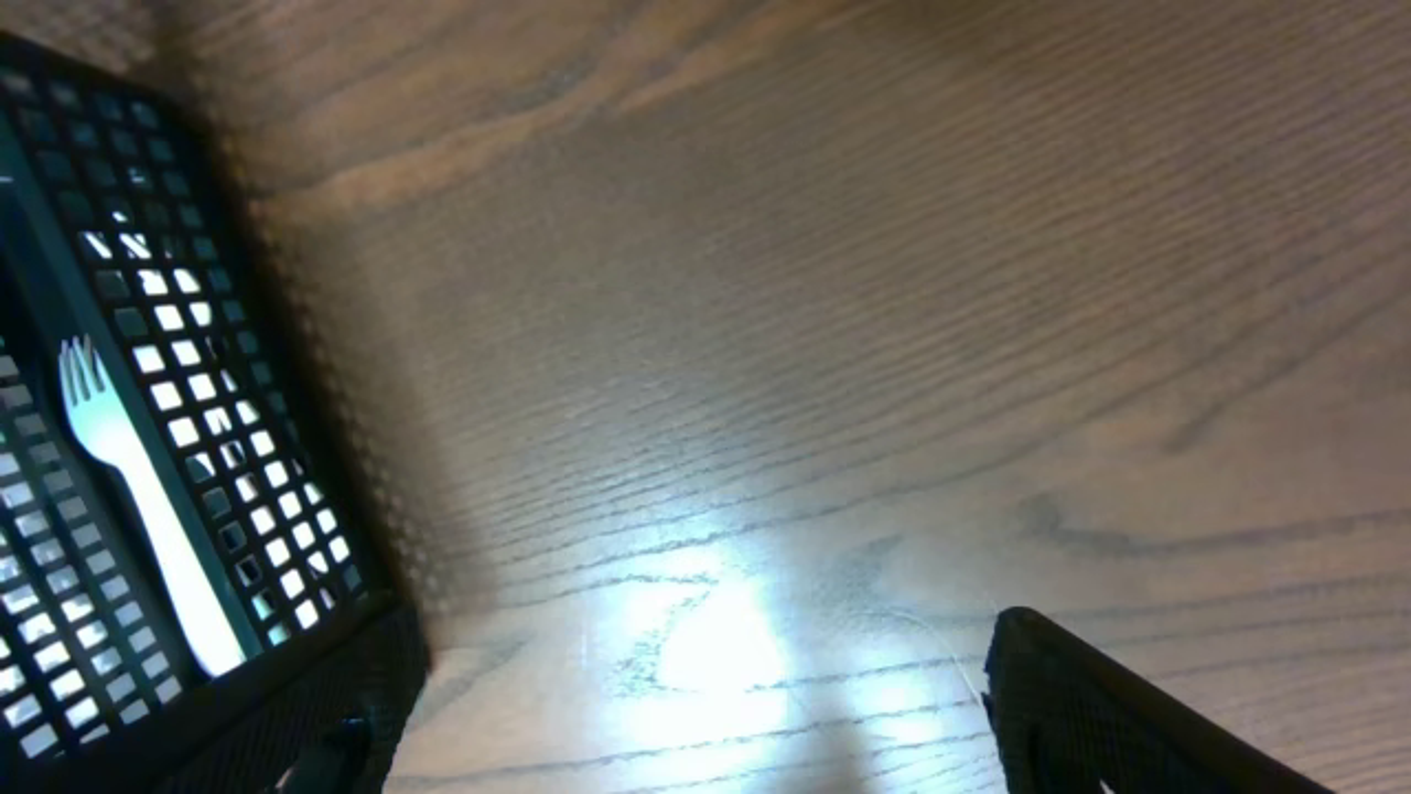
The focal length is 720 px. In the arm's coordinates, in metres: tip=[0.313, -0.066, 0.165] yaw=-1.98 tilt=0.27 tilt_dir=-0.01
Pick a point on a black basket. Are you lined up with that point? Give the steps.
Black basket: pixel (124, 245)
Spot straight below the gripper: (751, 401)
Offset right in the image ≈ -0.195 m
Offset up in the image ≈ 0.056 m
Image right, in the arm's axes = (cos(yaw), sin(yaw)) = (cos(-1.98), sin(-1.98)) = (-0.398, -0.917)
Image up, in the arm's axes = (-sin(yaw), cos(yaw)) = (0.917, -0.398)
Move = offset right × image right + offset up × image up = -0.195 × (-0.398, -0.917) + 0.056 × (0.917, -0.398) = (0.129, 0.157) m
Target = tip + move = (0.313, -0.066) + (0.129, 0.157) = (0.442, 0.091) m
Distance to move = √(0.129² + 0.157²) = 0.203 m
Lined up (within 0.02 m)? 0.203 ≥ 0.02, so no
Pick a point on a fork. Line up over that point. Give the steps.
Fork: pixel (100, 422)
Spot straight below the gripper: (751, 401)
Offset right in the image ≈ -0.262 m
Offset up in the image ≈ -0.013 m
Image right, in the arm's axes = (cos(yaw), sin(yaw)) = (cos(-1.98), sin(-1.98)) = (-0.398, -0.917)
Image up, in the arm's axes = (-sin(yaw), cos(yaw)) = (0.917, -0.398)
Move = offset right × image right + offset up × image up = -0.262 × (-0.398, -0.917) + (-0.013) × (0.917, -0.398) = (0.092, 0.245) m
Target = tip + move = (0.313, -0.066) + (0.092, 0.245) = (0.405, 0.179) m
Distance to move = √(0.092² + 0.245²) = 0.262 m
Already lined up (within 0.02 m)? 0.262 ≥ 0.02, so no
